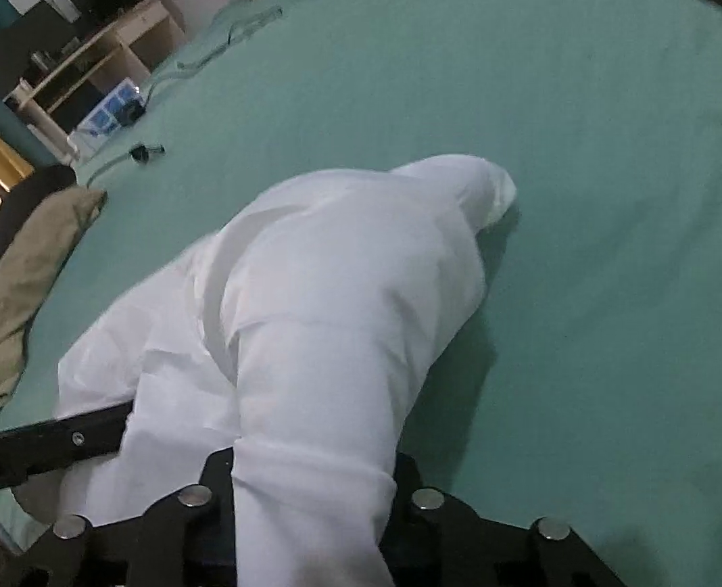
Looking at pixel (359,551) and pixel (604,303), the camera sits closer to pixel (359,551).
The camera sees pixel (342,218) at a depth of 11.3 centimetres.
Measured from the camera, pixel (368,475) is 7.4 centimetres away.
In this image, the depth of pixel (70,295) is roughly 34.4 centimetres.
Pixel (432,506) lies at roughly 7.6 centimetres from the camera.
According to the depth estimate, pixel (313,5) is 63.2 centimetres from the camera.
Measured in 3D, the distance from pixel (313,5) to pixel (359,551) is 81.1 centimetres.
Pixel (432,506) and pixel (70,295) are 40.6 centimetres apart.
